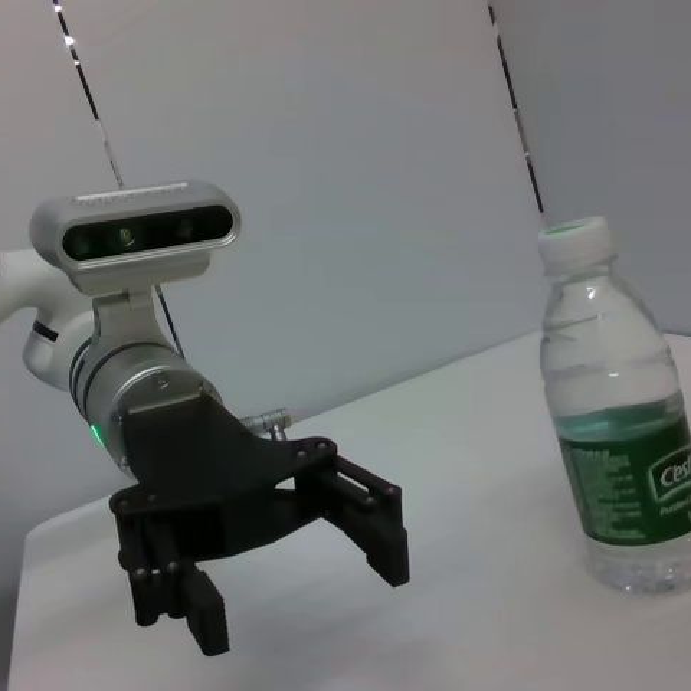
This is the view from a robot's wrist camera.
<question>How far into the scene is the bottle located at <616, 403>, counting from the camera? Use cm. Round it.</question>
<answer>40 cm</answer>
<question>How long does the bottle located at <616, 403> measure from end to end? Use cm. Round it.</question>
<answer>18 cm</answer>
